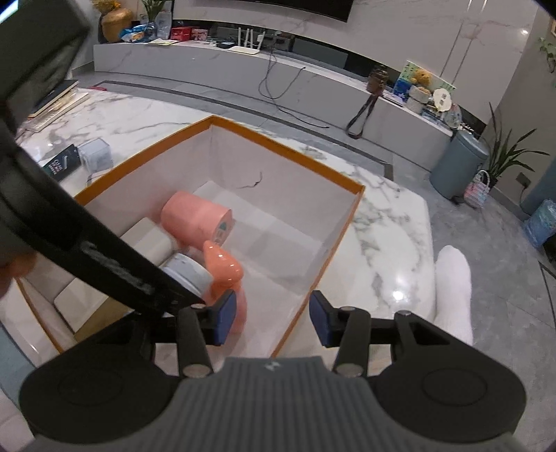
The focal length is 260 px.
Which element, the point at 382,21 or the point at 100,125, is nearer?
the point at 100,125

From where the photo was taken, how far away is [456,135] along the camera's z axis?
3.677ft

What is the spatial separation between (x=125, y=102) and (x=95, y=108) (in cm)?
9.3

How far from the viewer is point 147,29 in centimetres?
144.6

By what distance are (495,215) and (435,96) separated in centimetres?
92.5

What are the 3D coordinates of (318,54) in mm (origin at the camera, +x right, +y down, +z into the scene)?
(287, -1217, 1447)

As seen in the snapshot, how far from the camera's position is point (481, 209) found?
133.2 centimetres

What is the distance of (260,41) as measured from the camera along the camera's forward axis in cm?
141.9

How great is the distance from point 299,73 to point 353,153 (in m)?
0.595

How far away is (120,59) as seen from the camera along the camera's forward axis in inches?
63.34

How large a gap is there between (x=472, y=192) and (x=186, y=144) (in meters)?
1.612

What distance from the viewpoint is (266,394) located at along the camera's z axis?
4.6 cm

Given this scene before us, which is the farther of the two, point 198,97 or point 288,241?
point 198,97

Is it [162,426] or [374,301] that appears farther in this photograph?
[374,301]

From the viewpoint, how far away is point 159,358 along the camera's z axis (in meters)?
0.218

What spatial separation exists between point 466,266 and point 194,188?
1.545ft

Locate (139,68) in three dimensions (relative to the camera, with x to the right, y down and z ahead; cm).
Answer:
(-115.8, -139.3, 163.9)

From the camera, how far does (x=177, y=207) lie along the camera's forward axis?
0.913 ft

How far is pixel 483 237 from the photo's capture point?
114.4 centimetres

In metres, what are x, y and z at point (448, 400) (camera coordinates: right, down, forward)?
(0.037, 0.036, 0.038)

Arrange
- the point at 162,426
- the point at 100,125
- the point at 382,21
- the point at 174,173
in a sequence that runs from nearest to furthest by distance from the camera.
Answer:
the point at 162,426 → the point at 174,173 → the point at 100,125 → the point at 382,21

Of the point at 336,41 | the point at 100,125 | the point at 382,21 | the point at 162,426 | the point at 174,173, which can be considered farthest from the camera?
the point at 336,41

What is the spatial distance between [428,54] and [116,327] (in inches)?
71.78
